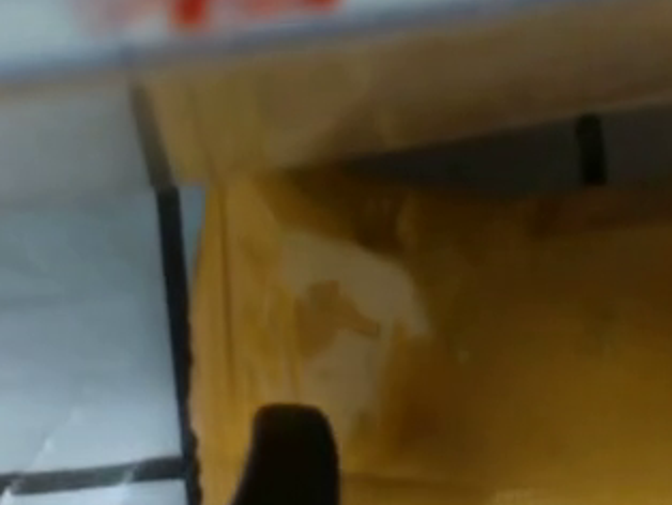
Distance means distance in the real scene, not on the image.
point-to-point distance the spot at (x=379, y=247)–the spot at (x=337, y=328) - 0.9 cm
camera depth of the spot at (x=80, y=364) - 14.6 cm
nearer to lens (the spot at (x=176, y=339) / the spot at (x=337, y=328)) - The spot at (x=337, y=328)
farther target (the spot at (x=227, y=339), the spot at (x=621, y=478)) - The spot at (x=227, y=339)
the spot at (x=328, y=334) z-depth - 12.5 cm
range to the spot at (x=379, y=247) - 12.6 cm
